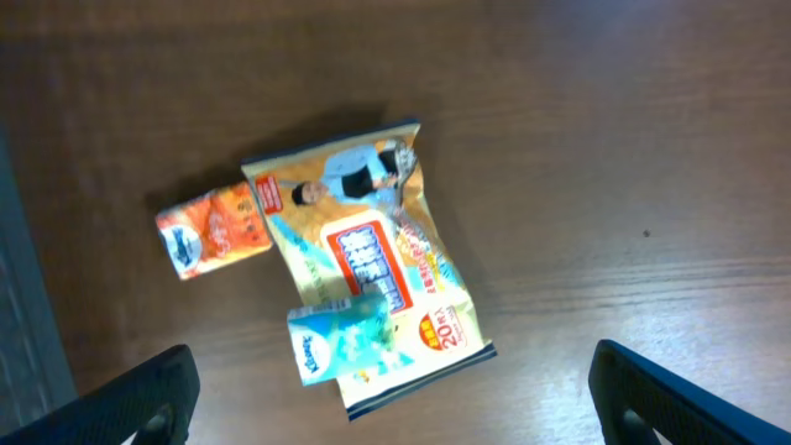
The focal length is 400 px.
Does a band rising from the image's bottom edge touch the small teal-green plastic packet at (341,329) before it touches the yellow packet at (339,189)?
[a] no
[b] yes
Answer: b
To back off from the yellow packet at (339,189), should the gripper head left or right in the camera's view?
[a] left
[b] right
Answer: b
